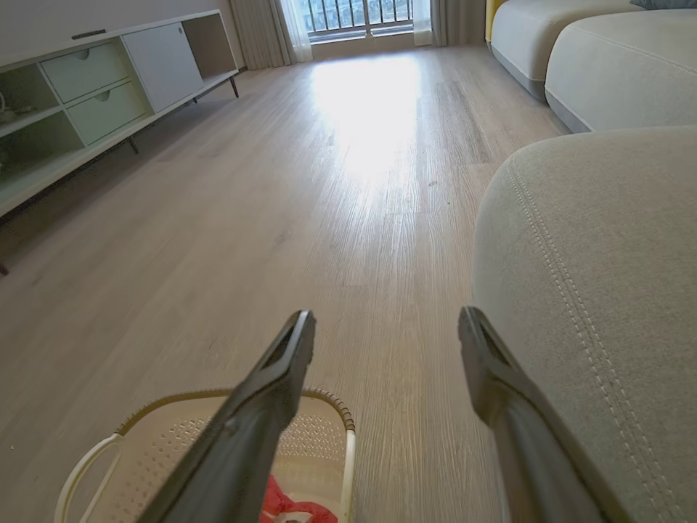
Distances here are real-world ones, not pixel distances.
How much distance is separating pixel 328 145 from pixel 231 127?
0.73 meters

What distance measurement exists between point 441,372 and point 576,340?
393 mm

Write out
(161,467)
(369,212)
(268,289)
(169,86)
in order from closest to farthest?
1. (161,467)
2. (268,289)
3. (369,212)
4. (169,86)

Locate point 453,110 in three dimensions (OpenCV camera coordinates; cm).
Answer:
(49.0, -70.7, 164.5)

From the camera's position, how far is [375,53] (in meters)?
3.21

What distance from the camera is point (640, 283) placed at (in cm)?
21.6

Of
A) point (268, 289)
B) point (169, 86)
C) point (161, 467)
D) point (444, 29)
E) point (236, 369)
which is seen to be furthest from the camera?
point (444, 29)

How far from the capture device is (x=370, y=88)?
2.19 meters

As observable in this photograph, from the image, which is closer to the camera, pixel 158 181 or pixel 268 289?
pixel 268 289

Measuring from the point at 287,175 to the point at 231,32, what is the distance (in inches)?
103.21

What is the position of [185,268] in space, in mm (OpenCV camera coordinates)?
(-423, 19, 982)

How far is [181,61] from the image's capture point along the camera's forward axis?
6.174 feet

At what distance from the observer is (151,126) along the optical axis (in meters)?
2.26

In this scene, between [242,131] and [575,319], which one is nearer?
[575,319]

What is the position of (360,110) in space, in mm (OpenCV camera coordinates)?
(63, -781, 1872)

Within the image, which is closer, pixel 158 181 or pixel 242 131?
pixel 158 181

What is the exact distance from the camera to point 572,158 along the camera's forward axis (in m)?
0.36

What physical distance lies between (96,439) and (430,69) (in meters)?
2.56

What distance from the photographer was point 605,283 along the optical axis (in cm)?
23.0

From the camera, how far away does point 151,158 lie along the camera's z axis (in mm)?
1778

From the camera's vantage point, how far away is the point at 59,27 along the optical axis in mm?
1645

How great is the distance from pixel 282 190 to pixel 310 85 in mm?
1617

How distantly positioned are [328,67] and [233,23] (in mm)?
1029
